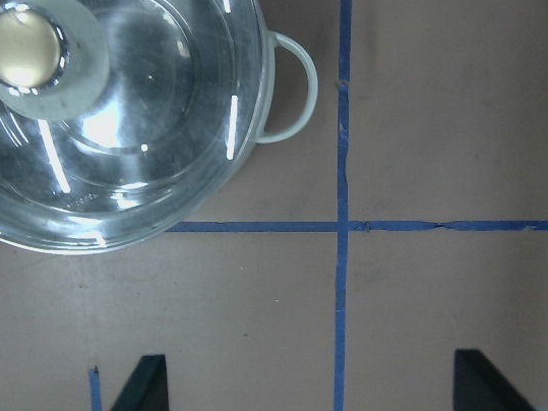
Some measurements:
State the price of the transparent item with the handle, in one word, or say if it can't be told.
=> Unknown
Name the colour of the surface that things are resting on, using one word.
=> Brown
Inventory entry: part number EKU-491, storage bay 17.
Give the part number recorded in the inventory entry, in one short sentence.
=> The part number is EKU-491.
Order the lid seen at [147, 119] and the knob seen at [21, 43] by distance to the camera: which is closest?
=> the knob
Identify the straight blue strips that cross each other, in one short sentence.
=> They look like strips of blue tape.
